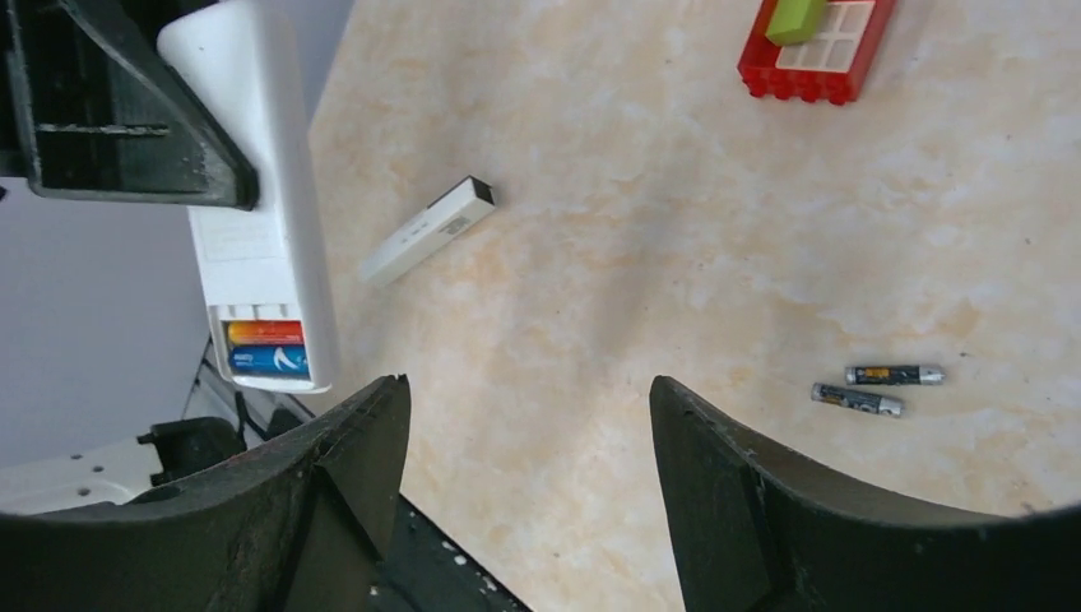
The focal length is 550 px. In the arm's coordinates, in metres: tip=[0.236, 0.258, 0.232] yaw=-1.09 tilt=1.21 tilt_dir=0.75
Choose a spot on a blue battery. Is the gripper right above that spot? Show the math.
Blue battery: at (253, 360)
Spot straight below the gripper: (745, 423)
Gap right in the image ≈ -0.114 m
Gap up in the image ≈ 0.015 m
Image right, in the arm's axes = (cos(yaw), sin(yaw)) = (cos(-1.09), sin(-1.09)) = (0.462, -0.887)
Image up, in the arm's axes = (-sin(yaw), cos(yaw)) = (0.887, 0.462)
Move = gap right × image right + gap up × image up = -0.114 × (0.462, -0.887) + 0.015 × (0.887, 0.462) = (-0.039, 0.108) m
Goal = tip + move = (0.236, 0.258) + (-0.039, 0.108) = (0.197, 0.366) m
Length of the move = √((-0.039)² + 0.108²) = 0.115 m
Lined up (within 0.02 m)? 0.115 ≥ 0.02, so no
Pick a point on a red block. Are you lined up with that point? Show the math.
Red block: at (816, 70)
Spot straight below the gripper: (745, 423)
Gap right in the image ≈ 0.066 m
Gap up in the image ≈ 0.188 m
Image right, in the arm's axes = (cos(yaw), sin(yaw)) = (cos(-1.09), sin(-1.09)) = (0.462, -0.887)
Image up, in the arm's axes = (-sin(yaw), cos(yaw)) = (0.887, 0.462)
Move = gap right × image right + gap up × image up = 0.066 × (0.462, -0.887) + 0.188 × (0.887, 0.462) = (0.197, 0.028) m
Goal = tip + move = (0.236, 0.258) + (0.197, 0.028) = (0.433, 0.286) m
Length of the move = √(0.197² + 0.028²) = 0.199 m
Lined up (within 0.02 m)? 0.199 ≥ 0.02, so no
